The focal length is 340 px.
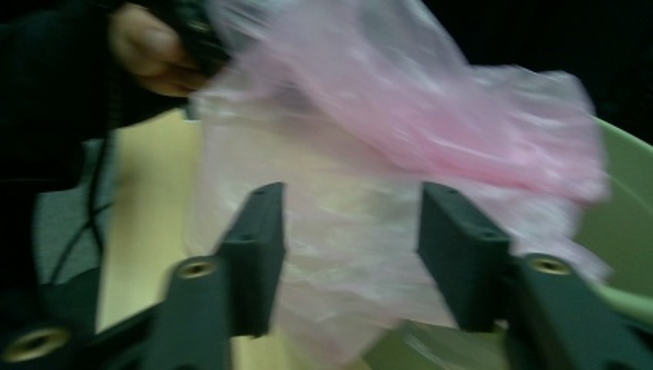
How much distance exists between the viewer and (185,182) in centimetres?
39.7

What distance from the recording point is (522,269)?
65mm

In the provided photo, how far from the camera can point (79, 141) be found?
0.313 m

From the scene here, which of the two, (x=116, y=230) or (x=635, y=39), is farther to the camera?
(x=635, y=39)

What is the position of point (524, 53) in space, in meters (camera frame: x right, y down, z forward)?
(0.868, -0.575, 1.452)

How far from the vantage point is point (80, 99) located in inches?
10.87

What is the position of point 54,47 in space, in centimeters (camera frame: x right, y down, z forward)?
(-20.5, -10.4, 25.1)

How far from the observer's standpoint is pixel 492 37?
57.83 inches

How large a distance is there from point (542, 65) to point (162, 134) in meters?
1.580

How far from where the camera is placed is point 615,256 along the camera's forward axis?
24.0cm

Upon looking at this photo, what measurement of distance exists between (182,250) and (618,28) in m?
1.681

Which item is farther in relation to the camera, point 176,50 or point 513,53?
point 513,53

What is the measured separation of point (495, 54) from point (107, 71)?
1.629 meters

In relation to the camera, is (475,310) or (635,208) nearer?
(475,310)

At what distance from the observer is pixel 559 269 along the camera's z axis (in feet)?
0.213

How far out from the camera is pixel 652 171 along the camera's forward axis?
0.764 feet

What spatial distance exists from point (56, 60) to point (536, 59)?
1.687 metres

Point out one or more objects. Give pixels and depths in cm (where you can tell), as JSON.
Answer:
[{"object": "bag", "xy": [385, 154]}, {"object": "tub", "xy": [624, 201], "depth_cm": 24.4}]
